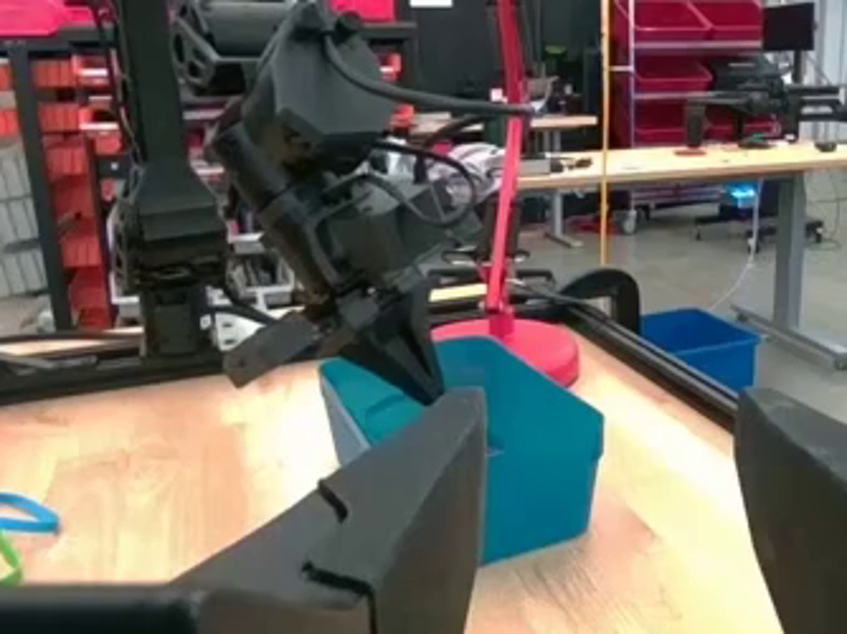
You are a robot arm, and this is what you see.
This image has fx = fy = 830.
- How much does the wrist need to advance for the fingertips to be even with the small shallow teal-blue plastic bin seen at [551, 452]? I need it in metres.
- Around 0.274 metres forward.
